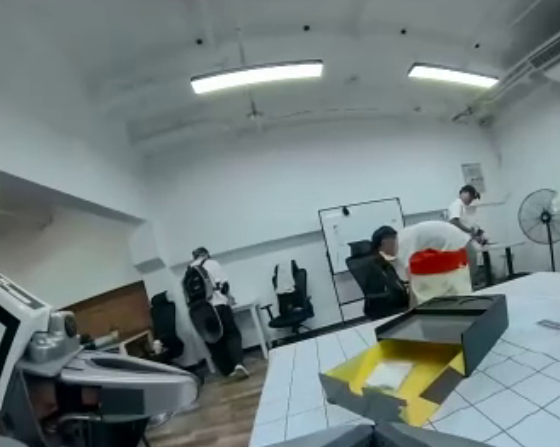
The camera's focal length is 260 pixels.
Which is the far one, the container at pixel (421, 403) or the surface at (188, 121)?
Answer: the surface at (188, 121)
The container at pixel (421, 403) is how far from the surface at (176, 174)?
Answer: 435 cm
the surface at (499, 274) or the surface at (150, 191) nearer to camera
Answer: the surface at (499, 274)
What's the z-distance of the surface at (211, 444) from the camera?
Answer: 149 cm
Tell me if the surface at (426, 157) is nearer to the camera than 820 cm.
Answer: yes
